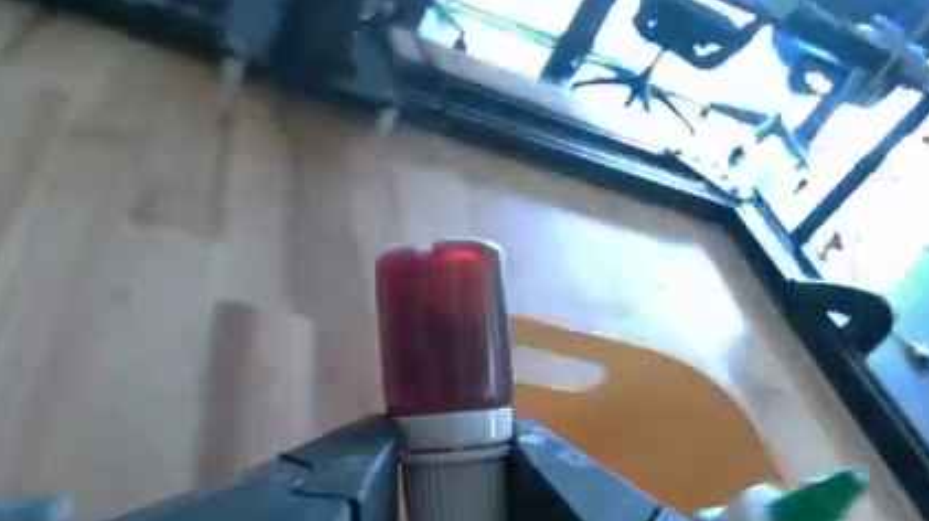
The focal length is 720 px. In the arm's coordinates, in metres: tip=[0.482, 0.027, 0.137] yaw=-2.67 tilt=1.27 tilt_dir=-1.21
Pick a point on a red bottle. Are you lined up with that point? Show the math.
Red bottle: pixel (442, 345)
Going straight down, the gripper lands at: (459, 444)
Gap right in the image ≈ -0.009 m
Gap up in the image ≈ 0.001 m
Image right, in the arm's axes = (cos(yaw), sin(yaw)) = (cos(-2.67), sin(-2.67)) = (-0.891, -0.454)
Image up, in the arm's axes = (-sin(yaw), cos(yaw)) = (0.454, -0.891)
Move = gap right × image right + gap up × image up = -0.009 × (-0.891, -0.454) + 0.001 × (0.454, -0.891) = (0.008, 0.003) m
Goal = tip + move = (0.482, 0.027) + (0.008, 0.003) = (0.490, 0.030) m
Length of the move = √(0.008² + 0.003²) = 0.009 m
Lined up (within 0.02 m)? 0.009 < 0.02, so yes
